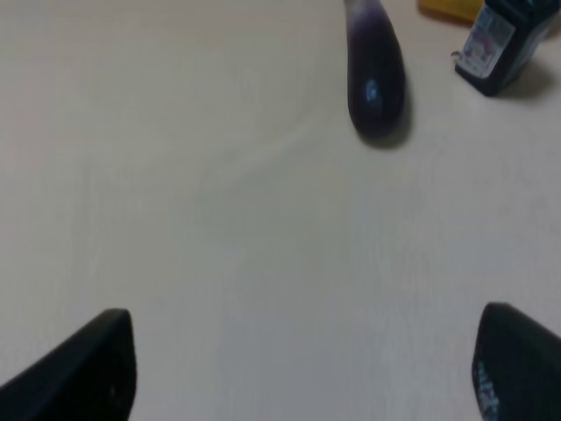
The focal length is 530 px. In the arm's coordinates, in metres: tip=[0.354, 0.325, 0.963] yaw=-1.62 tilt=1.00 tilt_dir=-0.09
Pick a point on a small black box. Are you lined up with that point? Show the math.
Small black box: pixel (505, 44)
Going straight down, the gripper lands: below the image
Error right in the image ≈ 0.147 m
Error up in the image ≈ 0.240 m
Image right, in the arm's axes = (cos(yaw), sin(yaw)) = (cos(-1.62), sin(-1.62)) = (-0.049, -0.999)
Image up, in the arm's axes = (-sin(yaw), cos(yaw)) = (0.999, -0.049)
Move = error right × image right + error up × image up = 0.147 × (-0.049, -0.999) + 0.240 × (0.999, -0.049) = (0.233, -0.159) m
Goal = tip + move = (0.354, 0.325) + (0.233, -0.159) = (0.587, 0.166) m
Distance to move = √(0.233² + (-0.159)²) = 0.282 m
Lined up (within 0.02 m)? 0.282 ≥ 0.02, so no
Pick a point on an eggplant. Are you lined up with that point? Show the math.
Eggplant: pixel (375, 74)
Going straight down, the gripper lands: below the image
Error right in the image ≈ 0.065 m
Error up in the image ≈ 0.225 m
Image right, in the arm's axes = (cos(yaw), sin(yaw)) = (cos(-1.62), sin(-1.62)) = (-0.049, -0.999)
Image up, in the arm's axes = (-sin(yaw), cos(yaw)) = (0.999, -0.049)
Move = error right × image right + error up × image up = 0.065 × (-0.049, -0.999) + 0.225 × (0.999, -0.049) = (0.222, -0.076) m
Goal = tip + move = (0.354, 0.325) + (0.222, -0.076) = (0.576, 0.249) m
Distance to move = √(0.222² + (-0.076)²) = 0.235 m
Lined up (within 0.02 m)? 0.235 ≥ 0.02, so no
